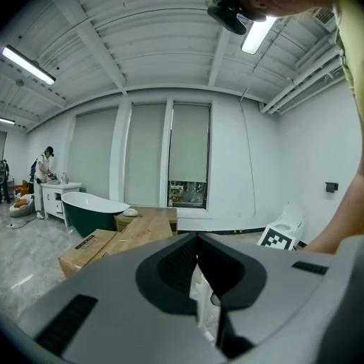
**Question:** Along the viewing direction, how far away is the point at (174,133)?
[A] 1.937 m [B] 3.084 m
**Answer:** A

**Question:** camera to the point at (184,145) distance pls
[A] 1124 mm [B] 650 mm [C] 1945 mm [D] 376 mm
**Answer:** C

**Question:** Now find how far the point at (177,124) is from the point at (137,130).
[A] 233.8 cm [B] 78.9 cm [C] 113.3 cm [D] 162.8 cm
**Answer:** B

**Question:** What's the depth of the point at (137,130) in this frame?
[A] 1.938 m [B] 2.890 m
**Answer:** A

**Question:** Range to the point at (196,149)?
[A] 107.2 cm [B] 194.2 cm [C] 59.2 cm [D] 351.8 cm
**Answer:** B

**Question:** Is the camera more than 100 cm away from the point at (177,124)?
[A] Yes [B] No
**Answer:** A

